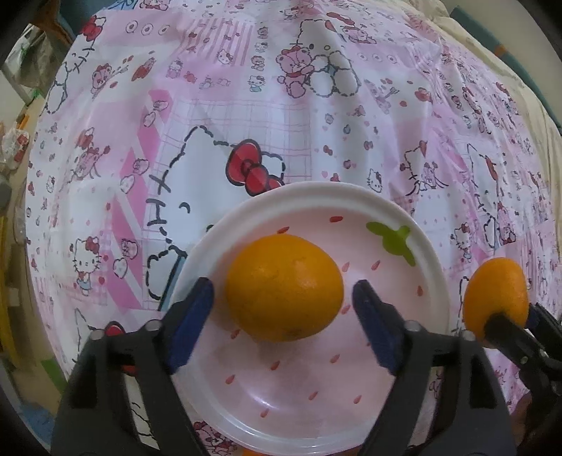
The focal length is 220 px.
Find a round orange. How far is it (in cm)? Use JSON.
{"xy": [283, 288], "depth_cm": 8.9}
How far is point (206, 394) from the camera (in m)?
0.094
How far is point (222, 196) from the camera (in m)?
0.144
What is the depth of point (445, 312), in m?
0.127
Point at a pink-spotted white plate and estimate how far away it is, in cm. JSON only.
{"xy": [436, 267], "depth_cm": 13.7}
